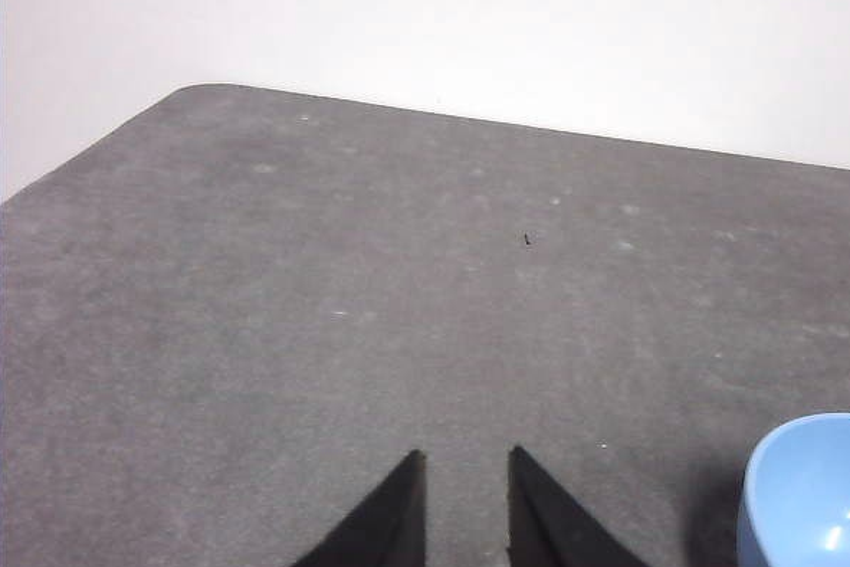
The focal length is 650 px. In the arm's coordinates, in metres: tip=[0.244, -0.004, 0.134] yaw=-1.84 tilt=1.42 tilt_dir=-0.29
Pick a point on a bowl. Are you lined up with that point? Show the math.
Bowl: at (840, 527)
Spot straight below the gripper: below the picture
Gap right in the picture: about 0.161 m
Gap up in the picture: about 0.094 m
Picture right, in the arm's axes = (cos(yaw), sin(yaw)) = (cos(-1.84), sin(-1.84)) = (-0.266, -0.964)
Picture up, in the arm's axes = (-sin(yaw), cos(yaw)) = (0.964, -0.266)
Move = gap right * picture right + gap up * picture up = 0.161 * (-0.266, -0.964) + 0.094 * (0.964, -0.266) = (0.048, -0.180) m
Target = tip + move = (0.244, -0.004) + (0.048, -0.180) = (0.292, -0.184) m
Length of the move = sqrt(0.048^2 + (-0.180)^2) = 0.186 m
Lined up (within 0.02 m)? 0.186 >= 0.02, so no
